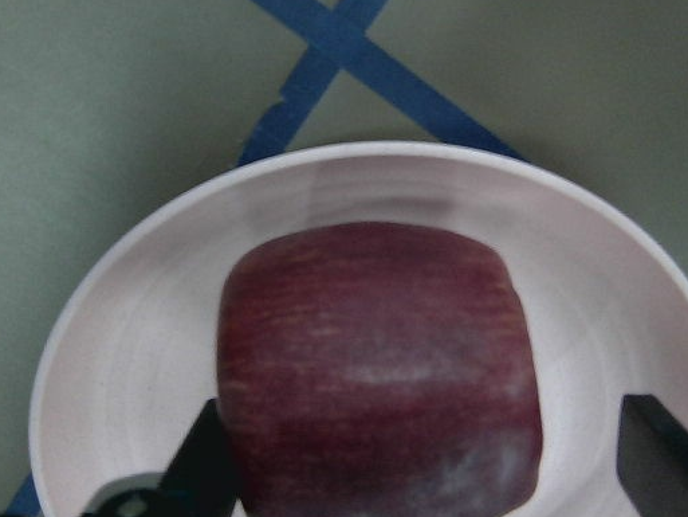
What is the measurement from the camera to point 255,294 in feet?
0.432

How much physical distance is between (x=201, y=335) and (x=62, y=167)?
0.060 meters

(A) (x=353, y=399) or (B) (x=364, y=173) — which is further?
(B) (x=364, y=173)

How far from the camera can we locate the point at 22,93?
17.0 centimetres

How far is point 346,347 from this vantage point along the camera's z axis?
4.85 inches

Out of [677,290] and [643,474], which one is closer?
[643,474]

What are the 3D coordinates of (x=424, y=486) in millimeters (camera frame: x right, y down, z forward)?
(16, 45, 123)

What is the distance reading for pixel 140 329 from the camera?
183 mm

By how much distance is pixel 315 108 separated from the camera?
168mm

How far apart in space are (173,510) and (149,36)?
117 millimetres

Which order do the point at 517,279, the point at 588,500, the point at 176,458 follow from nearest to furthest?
the point at 176,458 < the point at 517,279 < the point at 588,500

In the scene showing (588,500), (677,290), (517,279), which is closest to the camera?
(677,290)

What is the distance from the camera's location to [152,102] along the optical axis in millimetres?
170

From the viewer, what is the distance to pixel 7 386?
0.205 m

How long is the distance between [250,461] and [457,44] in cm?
11.2

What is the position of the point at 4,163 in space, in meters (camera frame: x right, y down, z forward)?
(-0.093, -0.026, 0.178)

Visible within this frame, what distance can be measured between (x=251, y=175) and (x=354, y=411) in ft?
0.195

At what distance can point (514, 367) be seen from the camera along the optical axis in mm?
127

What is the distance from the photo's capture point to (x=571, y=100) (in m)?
0.164

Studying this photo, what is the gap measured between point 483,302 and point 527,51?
7.2 centimetres

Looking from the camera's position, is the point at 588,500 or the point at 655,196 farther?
the point at 588,500

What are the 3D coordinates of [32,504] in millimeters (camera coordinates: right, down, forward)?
(-108, 85, 223)

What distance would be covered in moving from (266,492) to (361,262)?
0.162 feet
